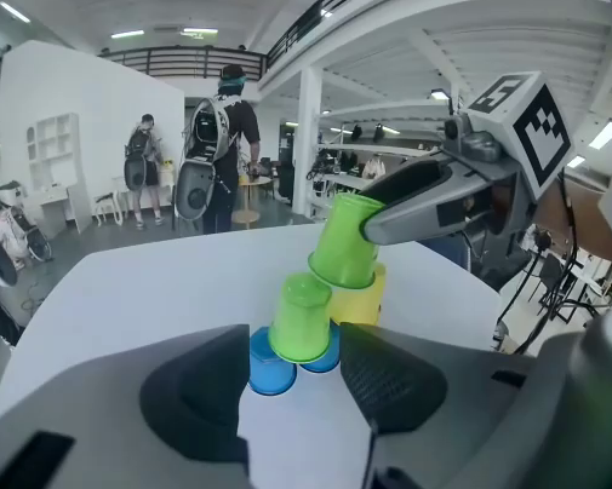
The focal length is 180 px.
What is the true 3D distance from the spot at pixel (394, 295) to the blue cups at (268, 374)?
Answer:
around 12.7 inches
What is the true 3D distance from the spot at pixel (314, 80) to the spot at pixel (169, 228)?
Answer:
around 123.1 inches
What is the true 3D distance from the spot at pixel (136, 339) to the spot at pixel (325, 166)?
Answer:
around 110.1 inches
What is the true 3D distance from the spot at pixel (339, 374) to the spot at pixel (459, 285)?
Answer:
around 17.7 inches
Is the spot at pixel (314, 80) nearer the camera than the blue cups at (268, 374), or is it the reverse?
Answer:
the blue cups at (268, 374)
